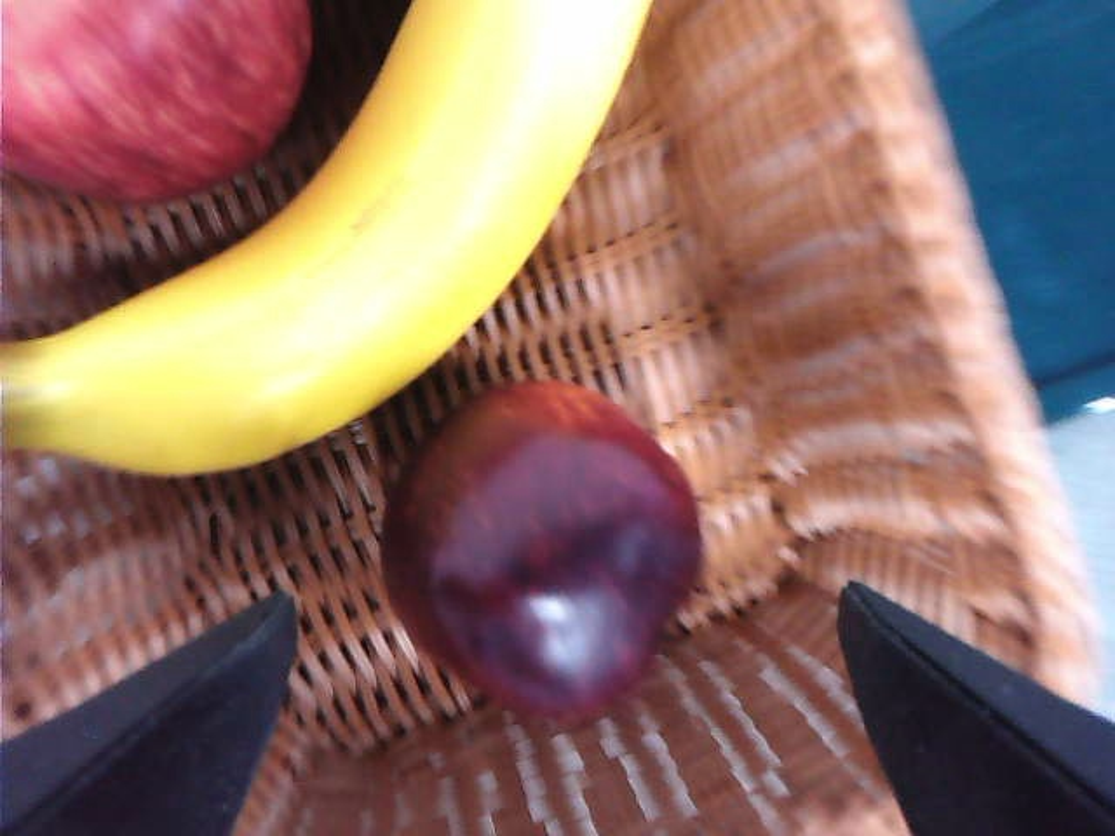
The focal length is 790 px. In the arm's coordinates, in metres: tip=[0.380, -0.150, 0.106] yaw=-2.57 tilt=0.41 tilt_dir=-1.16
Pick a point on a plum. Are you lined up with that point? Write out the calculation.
Plum: pixel (546, 549)
Going straight down, the gripper lands at: (573, 599)
Error right in the picture ≈ -0.005 m
Error up in the picture ≈ 0.008 m
Picture right, in the arm's axes = (cos(yaw), sin(yaw)) = (cos(-2.57), sin(-2.57)) = (-0.841, -0.541)
Picture up, in the arm's axes = (-sin(yaw), cos(yaw)) = (0.541, -0.841)
Move = error right × picture right + error up × picture up = -0.005 × (-0.841, -0.541) + 0.008 × (0.541, -0.841) = (0.009, -0.004) m
New position = tip + move = (0.380, -0.150) + (0.009, -0.004) = (0.389, -0.154) m
Length of the move = √(0.009² + (-0.004)²) = 0.010 m
Lined up (within 0.02 m)? 0.010 < 0.02, so yes
